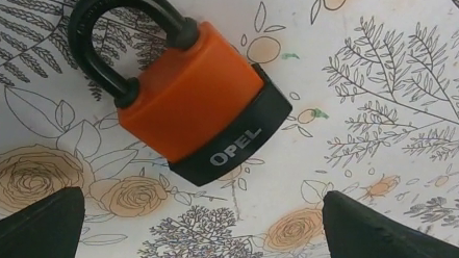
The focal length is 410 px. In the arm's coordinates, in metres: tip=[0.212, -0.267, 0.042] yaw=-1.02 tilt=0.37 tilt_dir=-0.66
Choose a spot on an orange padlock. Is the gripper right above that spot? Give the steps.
Orange padlock: at (205, 107)
Where the gripper would land: (197, 191)
Offset right in the image: about 0.003 m
Offset up in the image: about 0.038 m
Image right, in the arm's axes = (cos(yaw), sin(yaw)) = (cos(-1.02), sin(-1.02)) = (0.523, -0.852)
Image up, in the arm's axes = (-sin(yaw), cos(yaw)) = (0.852, 0.523)
Move = offset right * image right + offset up * image up = 0.003 * (0.523, -0.852) + 0.038 * (0.852, 0.523) = (0.034, 0.017) m
Goal = tip + move = (0.212, -0.267) + (0.034, 0.017) = (0.246, -0.250) m
Length of the move = sqrt(0.034^2 + 0.017^2) = 0.038 m
Lined up (within 0.02 m)? 0.038 >= 0.02, so no
